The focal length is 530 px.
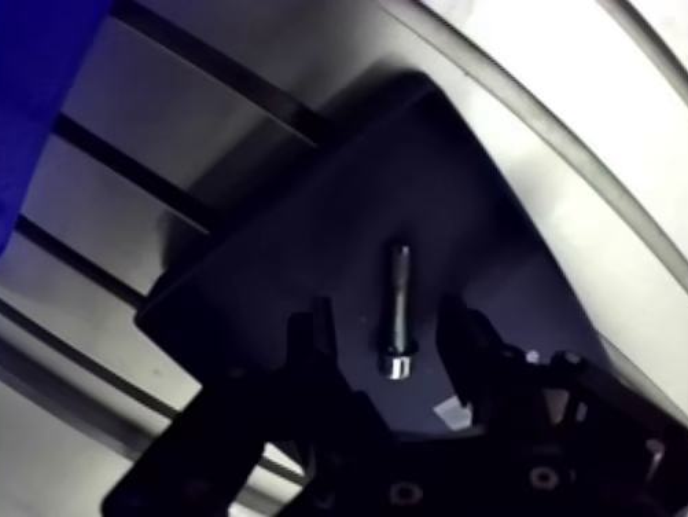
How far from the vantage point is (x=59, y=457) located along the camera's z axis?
0.24m

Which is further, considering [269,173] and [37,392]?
[37,392]

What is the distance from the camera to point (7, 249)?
193mm

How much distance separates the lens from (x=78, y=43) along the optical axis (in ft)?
0.47

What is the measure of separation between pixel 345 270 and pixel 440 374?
0.211 feet

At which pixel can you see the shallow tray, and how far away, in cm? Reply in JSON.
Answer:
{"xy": [291, 234], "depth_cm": 16.9}

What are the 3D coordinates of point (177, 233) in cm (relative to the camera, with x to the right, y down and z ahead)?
(-6.2, -1.0, 18.9)

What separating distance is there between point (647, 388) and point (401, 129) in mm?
182

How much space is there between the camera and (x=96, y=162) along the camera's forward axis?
176 millimetres

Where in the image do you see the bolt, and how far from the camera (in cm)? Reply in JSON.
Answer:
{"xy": [400, 310], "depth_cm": 18.3}

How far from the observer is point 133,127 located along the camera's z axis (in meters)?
0.17

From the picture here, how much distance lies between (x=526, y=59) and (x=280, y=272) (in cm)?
10.9

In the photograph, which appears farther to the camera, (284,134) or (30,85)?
(284,134)

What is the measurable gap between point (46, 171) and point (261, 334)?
0.10 m

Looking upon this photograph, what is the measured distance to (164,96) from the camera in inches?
6.49

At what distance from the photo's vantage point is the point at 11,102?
119mm

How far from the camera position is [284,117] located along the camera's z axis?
17.2 centimetres

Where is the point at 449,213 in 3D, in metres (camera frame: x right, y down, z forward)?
(0.035, -0.015, 0.172)
